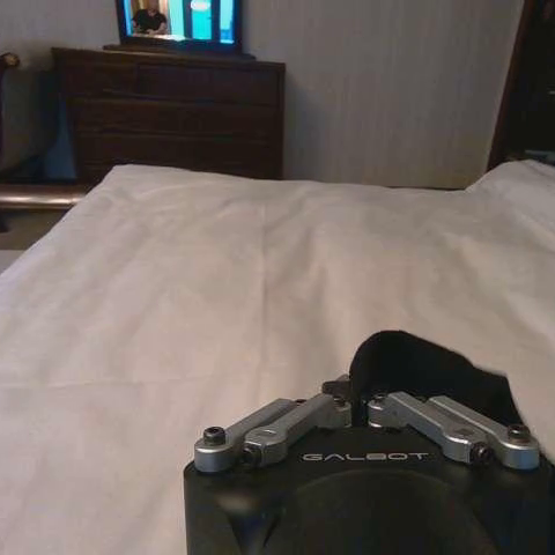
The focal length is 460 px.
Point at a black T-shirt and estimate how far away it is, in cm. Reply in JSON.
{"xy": [148, 22], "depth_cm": 260.3}
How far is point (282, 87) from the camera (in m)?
2.463
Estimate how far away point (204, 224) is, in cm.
87.7
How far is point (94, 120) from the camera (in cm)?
239.5
